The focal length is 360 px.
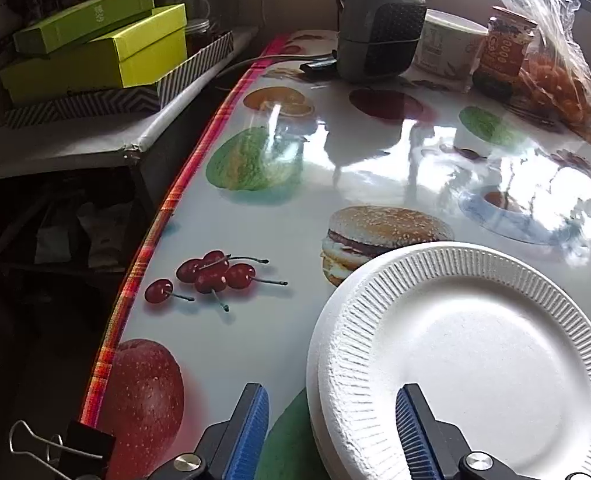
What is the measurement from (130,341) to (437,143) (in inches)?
12.08

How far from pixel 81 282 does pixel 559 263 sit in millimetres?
920

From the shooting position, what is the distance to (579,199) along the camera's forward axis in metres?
0.279

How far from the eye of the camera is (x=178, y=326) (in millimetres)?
192

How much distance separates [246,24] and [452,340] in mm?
722

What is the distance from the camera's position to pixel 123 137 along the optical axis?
0.347 metres

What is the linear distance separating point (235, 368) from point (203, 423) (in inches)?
1.31

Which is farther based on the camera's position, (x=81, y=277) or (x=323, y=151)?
(x=81, y=277)

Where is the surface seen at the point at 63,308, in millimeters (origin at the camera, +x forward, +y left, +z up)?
(776, 605, -148)

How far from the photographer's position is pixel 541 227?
247 mm

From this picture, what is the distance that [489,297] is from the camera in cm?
18.9

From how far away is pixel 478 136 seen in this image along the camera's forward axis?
0.339 meters

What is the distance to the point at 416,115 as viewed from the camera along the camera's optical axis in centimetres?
35.8

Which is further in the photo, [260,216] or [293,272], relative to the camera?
[260,216]

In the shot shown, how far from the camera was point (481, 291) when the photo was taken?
191 mm

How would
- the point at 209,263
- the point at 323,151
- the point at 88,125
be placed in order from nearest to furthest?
1. the point at 209,263
2. the point at 323,151
3. the point at 88,125

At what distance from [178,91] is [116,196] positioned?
0.268 meters

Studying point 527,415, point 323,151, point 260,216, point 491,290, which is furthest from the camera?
point 323,151

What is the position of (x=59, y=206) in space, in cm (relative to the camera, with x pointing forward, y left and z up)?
(60.0, 46.7, 8.7)

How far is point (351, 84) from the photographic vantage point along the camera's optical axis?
1.337 feet

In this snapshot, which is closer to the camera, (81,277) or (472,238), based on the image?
(472,238)

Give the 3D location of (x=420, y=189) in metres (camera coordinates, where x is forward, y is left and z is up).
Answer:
(0.270, -0.097, 0.042)

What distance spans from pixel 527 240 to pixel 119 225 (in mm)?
573
